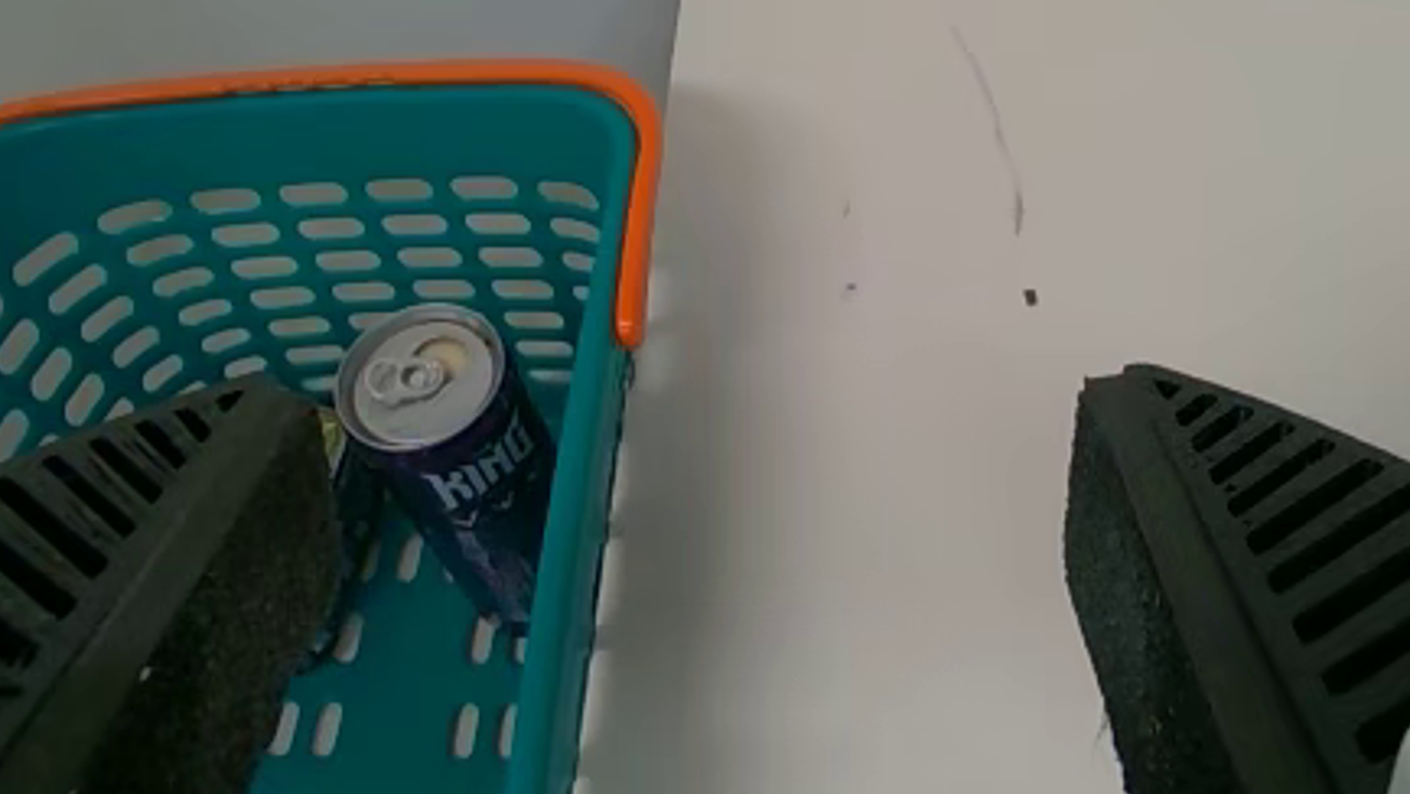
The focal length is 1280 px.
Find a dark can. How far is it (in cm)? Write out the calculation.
Position in the image: (434, 401)
Endpoints: (403, 509), (535, 413)
Span in the image = sqrt((535 - 403)**2 + (509 - 413)**2) = 163 px
True span ~ 5.2 cm
Distance from the camera = focal length * true span / span in the image = 1280 * 5.2 / 163 = 40.8 cm
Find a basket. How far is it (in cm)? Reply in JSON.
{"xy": [50, 265], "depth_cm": 47.4}
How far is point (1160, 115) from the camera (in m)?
0.449
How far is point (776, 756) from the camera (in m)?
0.334
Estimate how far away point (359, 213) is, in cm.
48.9
